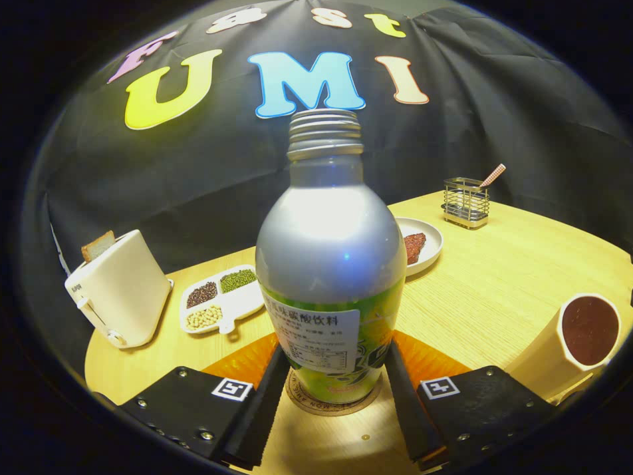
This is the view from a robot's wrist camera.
<question>Camera-to-spot at pixel (437, 129) range? Answer in a sentence.</question>
<answer>The estimated depth of the spot at pixel (437, 129) from the camera is 0.615 m.</answer>
<question>Is the spot at pixel (256, 238) in excess of 0.9 m from the lens? Write 1 for yes and 0 for no.</question>
<answer>0</answer>
<question>Is there a coaster in view? Write 1 for yes and 0 for no.</question>
<answer>1</answer>
<question>depth of the bottle
Answer in a sentence. Not visible? Then just say 'missing'.</question>
<answer>The distance from the camera to the bottle is 0.069 m.</answer>
